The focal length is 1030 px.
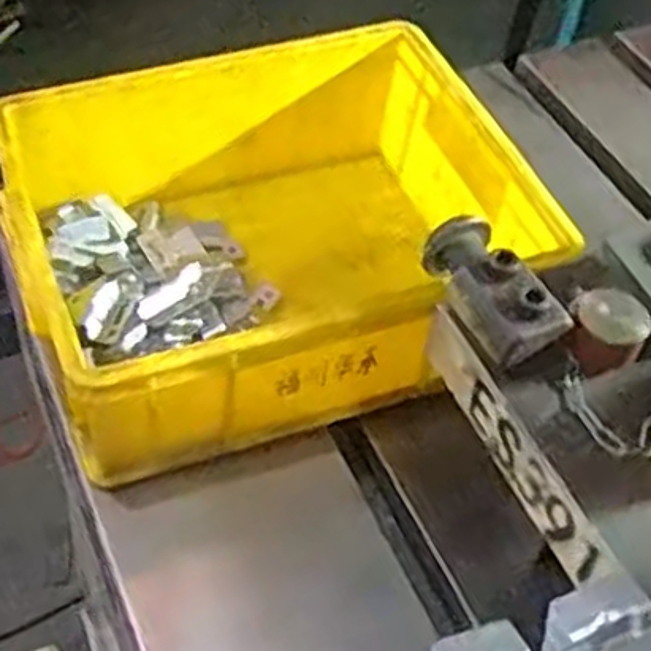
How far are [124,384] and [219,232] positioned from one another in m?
0.235

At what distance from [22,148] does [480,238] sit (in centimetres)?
34.2

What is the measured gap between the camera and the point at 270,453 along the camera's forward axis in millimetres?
699

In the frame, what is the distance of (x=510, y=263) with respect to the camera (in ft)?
1.960

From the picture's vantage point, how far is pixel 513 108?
952mm

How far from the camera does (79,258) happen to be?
29.06 inches

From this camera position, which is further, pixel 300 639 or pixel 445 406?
pixel 445 406

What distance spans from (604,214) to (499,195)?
0.188 metres

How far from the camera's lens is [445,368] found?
63.8cm

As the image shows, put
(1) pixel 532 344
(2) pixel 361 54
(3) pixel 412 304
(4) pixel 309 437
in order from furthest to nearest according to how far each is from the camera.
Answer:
(2) pixel 361 54
(4) pixel 309 437
(3) pixel 412 304
(1) pixel 532 344

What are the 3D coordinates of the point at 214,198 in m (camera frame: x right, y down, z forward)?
(-0.091, -0.105, 0.840)

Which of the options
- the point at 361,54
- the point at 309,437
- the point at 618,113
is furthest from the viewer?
the point at 618,113

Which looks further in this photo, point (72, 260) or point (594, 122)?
point (594, 122)

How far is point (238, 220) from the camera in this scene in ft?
2.680

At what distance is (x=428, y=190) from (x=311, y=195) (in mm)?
94

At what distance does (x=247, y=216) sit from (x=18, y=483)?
1.145 metres

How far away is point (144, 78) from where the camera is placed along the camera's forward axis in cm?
74.0

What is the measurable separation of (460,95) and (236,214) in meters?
0.199

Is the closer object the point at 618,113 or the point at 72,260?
the point at 72,260

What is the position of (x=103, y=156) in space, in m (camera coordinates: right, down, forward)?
(-0.170, -0.130, 0.771)

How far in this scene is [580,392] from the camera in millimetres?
593

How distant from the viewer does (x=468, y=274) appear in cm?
60.4

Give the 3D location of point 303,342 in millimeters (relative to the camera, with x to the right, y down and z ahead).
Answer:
(-14, 10, 611)
